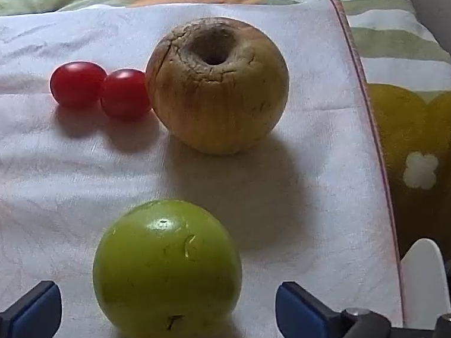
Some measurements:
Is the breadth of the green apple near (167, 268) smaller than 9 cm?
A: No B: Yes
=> B
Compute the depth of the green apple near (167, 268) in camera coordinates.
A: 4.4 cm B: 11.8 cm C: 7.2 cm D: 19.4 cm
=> B
